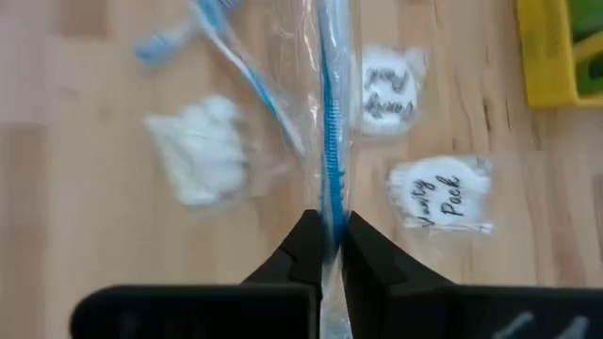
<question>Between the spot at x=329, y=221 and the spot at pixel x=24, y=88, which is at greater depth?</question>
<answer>the spot at pixel x=24, y=88</answer>
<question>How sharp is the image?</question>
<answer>The image is rather blurry, especially on the left side.</answer>
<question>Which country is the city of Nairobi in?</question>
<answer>Kenya</answer>
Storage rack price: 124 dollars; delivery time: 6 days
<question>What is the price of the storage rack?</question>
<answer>124 dollars</answer>
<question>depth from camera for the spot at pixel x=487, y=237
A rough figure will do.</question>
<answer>about 28cm</answer>
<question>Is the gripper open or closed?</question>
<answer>Closed, or nearly closed</answer>
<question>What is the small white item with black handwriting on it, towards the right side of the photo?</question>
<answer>It looks like a small clear plastic packet with a white label or contents, with handwriting that includes the word "Pack".</answer>
